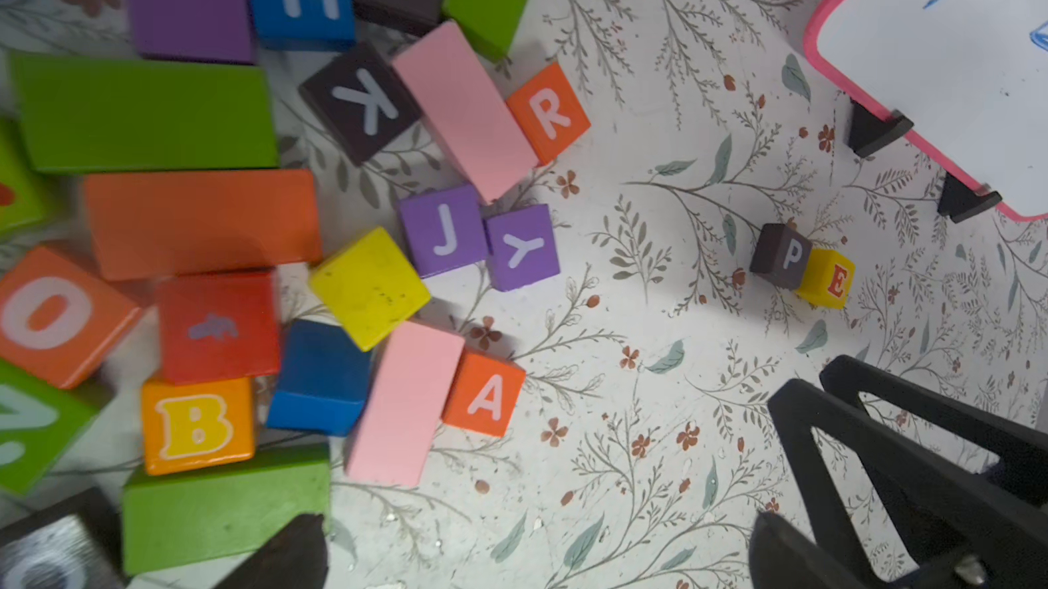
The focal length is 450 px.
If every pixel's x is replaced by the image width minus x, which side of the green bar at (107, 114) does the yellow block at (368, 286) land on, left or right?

left

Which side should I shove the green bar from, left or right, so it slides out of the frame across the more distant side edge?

left

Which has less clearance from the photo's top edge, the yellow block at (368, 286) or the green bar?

the green bar

